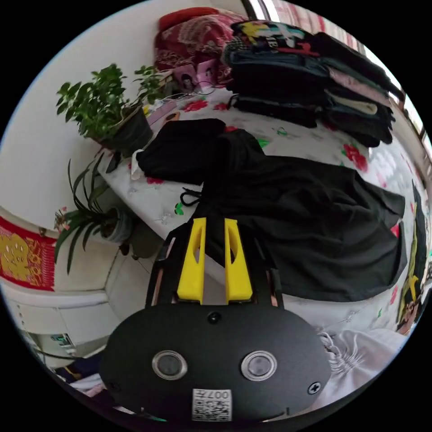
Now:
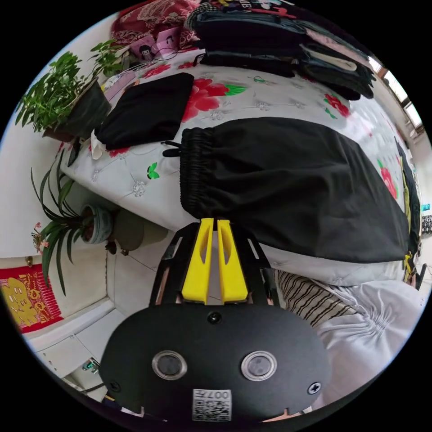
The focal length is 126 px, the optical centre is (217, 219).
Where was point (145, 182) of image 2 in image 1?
[172, 215]
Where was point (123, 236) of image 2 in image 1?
[138, 244]
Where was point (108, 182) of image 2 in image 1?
[141, 203]
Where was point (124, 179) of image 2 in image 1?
[156, 207]
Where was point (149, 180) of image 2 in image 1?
[175, 215]
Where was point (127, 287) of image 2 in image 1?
[126, 288]
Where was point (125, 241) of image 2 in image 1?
[139, 248]
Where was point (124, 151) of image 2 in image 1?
[159, 183]
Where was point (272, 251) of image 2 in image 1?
hidden
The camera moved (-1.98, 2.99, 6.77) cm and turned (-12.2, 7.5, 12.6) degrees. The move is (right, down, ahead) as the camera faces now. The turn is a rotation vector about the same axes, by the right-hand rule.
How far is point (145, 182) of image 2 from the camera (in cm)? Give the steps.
Match in image 1: (172, 215)
Lens distortion: too large to triangulate
Estimated depth: about 22.3 cm
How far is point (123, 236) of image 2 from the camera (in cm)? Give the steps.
Match in image 1: (138, 244)
Lens distortion: too large to triangulate
Estimated depth: about 70.9 cm
